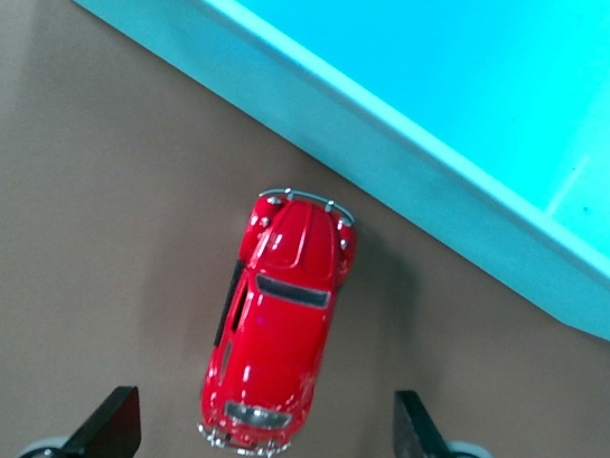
Tell me the depth offset from the spot at pixel [531, 230] to the spot at pixel [297, 233].

My estimate is 5.6 cm.

Tell me the depth offset from the spot at pixel [564, 233] to the toy @ [277, 326].

My estimate is 5.3 cm.

Tell me the depth offset from the spot at pixel [355, 91] to the spot at pixel [423, 190].

My estimate is 3.5 cm.

